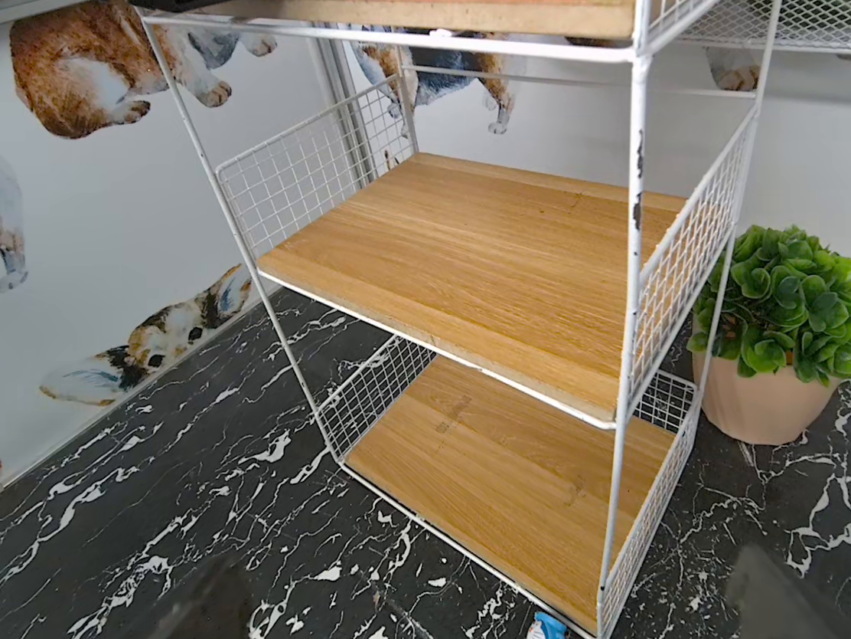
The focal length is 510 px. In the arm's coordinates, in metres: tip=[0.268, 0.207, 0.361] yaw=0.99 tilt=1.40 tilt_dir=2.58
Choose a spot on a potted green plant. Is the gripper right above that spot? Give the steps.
Potted green plant: pixel (783, 313)
Going straight down, the gripper lands: below the picture
Gap right in the picture ~ 0.196 m
Gap up in the picture ~ 0.257 m
Picture right, in the arm's axes = (cos(yaw), sin(yaw)) = (cos(0.99), sin(0.99)) = (0.549, 0.836)
Picture up, in the arm's axes = (-sin(yaw), cos(yaw)) = (-0.836, 0.549)
Move = gap right * picture right + gap up * picture up = 0.196 * (0.549, 0.836) + 0.257 * (-0.836, 0.549) = (-0.107, 0.305) m
Goal = tip + move = (0.268, 0.207) + (-0.107, 0.305) = (0.161, 0.512) m
Distance to move = sqrt((-0.107)**2 + 0.305**2) = 0.323 m
Lined up (within 0.02 m)? 0.323 >= 0.02, so no
